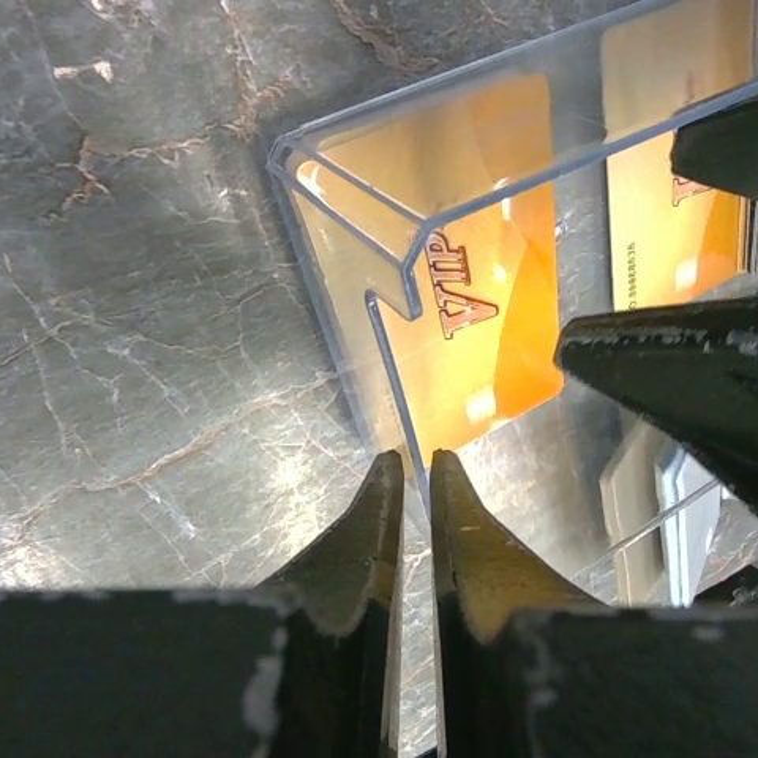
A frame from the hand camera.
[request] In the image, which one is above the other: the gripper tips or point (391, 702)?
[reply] the gripper tips
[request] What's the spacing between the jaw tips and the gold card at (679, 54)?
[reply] 4.9 inches
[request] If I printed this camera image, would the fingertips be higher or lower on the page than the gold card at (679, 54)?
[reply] lower
